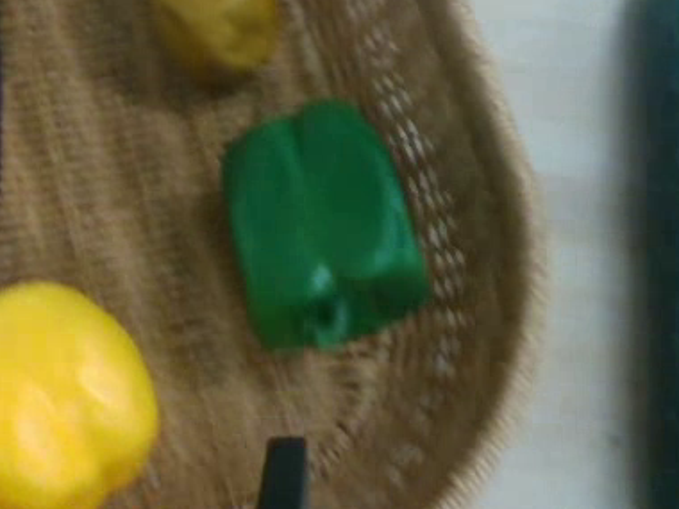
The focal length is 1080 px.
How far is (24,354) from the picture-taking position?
34.2 cm

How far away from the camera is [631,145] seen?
0.442 m

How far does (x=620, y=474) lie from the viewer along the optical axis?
402 millimetres

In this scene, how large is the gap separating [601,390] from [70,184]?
0.729ft

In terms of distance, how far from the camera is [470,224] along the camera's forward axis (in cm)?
38.9

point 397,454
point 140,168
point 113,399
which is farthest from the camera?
point 140,168

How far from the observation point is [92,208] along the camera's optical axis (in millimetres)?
428

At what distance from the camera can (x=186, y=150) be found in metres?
0.435

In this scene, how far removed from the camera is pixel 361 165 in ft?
1.203

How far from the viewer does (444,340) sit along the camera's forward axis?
40.2 centimetres

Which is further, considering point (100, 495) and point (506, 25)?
point (506, 25)

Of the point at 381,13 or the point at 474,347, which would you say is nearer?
the point at 474,347

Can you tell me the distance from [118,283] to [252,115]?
0.087 meters

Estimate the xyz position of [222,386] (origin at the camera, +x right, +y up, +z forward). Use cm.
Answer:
(-4.4, -5.0, 40.8)

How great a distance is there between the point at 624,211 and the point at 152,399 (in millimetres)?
202

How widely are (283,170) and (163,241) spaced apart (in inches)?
3.01

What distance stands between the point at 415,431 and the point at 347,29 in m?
0.165

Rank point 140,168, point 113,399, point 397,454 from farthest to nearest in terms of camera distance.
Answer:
point 140,168 → point 397,454 → point 113,399

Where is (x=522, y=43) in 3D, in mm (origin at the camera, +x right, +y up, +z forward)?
(77, 89, 456)

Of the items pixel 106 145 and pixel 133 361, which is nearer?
pixel 133 361

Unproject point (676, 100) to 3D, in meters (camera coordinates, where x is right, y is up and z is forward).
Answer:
(0.129, 0.059, 0.413)

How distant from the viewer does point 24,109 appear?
0.440m
